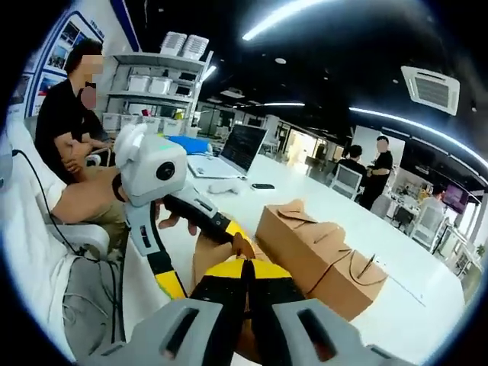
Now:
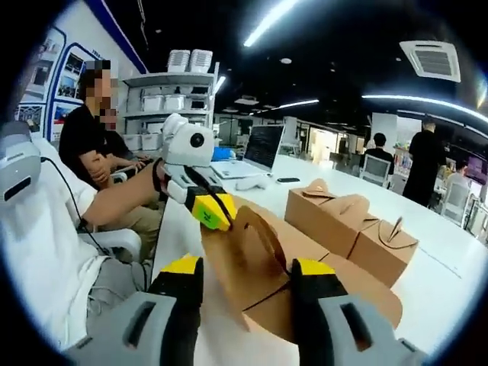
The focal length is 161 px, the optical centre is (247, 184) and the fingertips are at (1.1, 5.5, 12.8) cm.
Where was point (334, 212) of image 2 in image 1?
[308, 240]
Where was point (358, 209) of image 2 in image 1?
[333, 240]
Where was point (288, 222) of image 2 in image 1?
[259, 240]
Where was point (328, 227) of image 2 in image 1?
[299, 254]
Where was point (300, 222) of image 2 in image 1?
[272, 241]
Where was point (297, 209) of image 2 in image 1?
[270, 229]
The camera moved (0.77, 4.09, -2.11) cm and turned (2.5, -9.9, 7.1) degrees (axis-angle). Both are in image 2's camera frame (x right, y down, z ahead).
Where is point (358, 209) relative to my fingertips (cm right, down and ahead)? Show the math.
Same point in image 1: (333, 240)
Lens distortion: too large to triangulate
Estimated depth: about 21.7 cm
Right of the camera: about 18.3 cm
Down from the camera: about 4.2 cm
Offset = (right, down, depth) - fingertips = (18.3, 4.2, 21.7) - (1.1, 5.5, 12.8) = (17.2, -1.3, 8.9) cm
Between the fingers? no
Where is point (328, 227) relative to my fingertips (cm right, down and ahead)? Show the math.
Same point in image 1: (299, 254)
Lens distortion: too large to triangulate
Estimated depth: about 24.1 cm
Right of the camera: about 13.6 cm
Down from the camera: about 7.4 cm
Offset = (right, down, depth) - fingertips = (13.6, 7.4, 24.1) - (1.1, 5.5, 12.8) = (12.5, 1.9, 11.3) cm
Between the fingers? no
